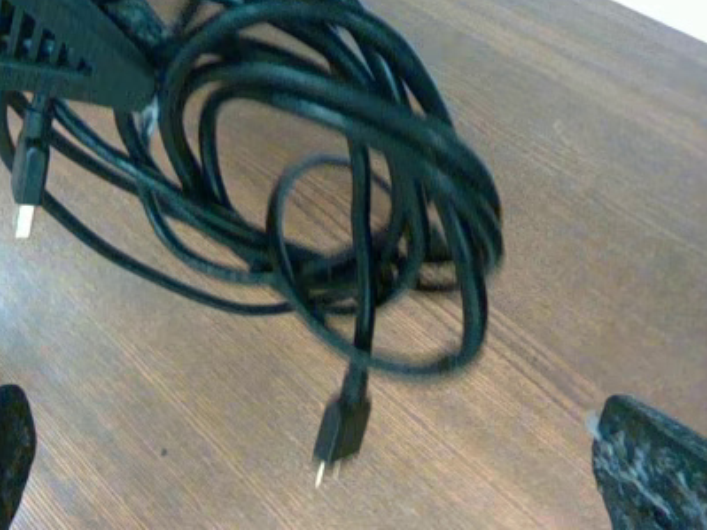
<question>Say whether the plug near [31, 158] is left of the gripper.</question>
<answer>Yes</answer>
<question>depth of the plug near [31, 158]
I need it in centimetres.</question>
<answer>16.4 cm</answer>
